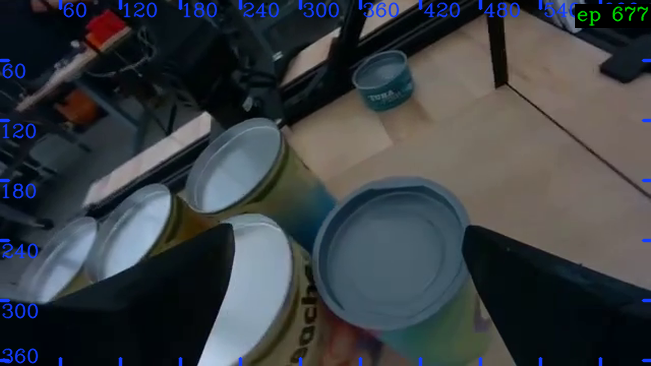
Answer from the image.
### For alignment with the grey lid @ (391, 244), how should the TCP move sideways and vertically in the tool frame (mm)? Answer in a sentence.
It needs 15 millimetres right and 11 millimetres down.

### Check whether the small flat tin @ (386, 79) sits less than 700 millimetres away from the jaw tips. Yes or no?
yes

